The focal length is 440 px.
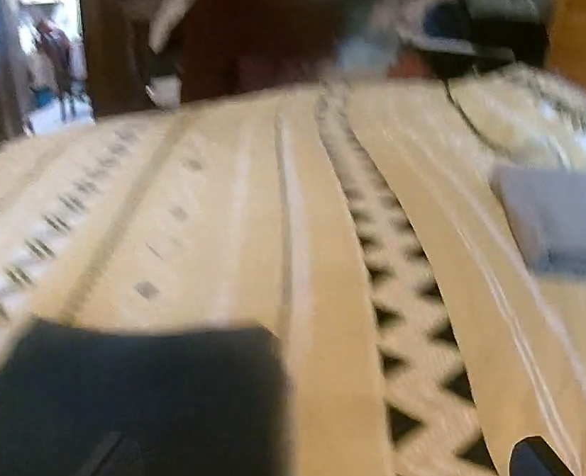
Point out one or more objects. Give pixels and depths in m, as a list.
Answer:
- pants (161, 408): 0.302 m
- blanket (579, 351): 0.367 m

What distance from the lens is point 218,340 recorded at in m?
0.354

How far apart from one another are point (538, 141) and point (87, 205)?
2.784 feet

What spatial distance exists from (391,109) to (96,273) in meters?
0.900

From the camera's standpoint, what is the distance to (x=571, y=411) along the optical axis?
30.4 centimetres

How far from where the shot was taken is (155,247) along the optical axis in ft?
1.886

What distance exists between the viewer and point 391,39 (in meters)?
1.486

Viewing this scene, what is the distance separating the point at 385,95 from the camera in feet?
4.076

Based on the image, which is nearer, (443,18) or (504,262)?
(504,262)

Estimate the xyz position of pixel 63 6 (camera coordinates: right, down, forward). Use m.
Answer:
(-2.975, -3.125, 4.533)

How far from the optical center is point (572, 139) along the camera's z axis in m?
0.719

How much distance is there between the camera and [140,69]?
1.838 m

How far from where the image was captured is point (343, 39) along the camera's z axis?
1.537m

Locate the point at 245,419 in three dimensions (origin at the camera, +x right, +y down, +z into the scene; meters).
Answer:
(-0.035, 0.126, 0.288)

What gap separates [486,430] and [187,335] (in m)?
0.266

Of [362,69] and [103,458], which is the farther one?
[362,69]

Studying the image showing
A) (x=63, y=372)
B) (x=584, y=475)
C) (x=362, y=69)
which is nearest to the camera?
(x=584, y=475)

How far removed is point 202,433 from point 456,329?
0.900ft
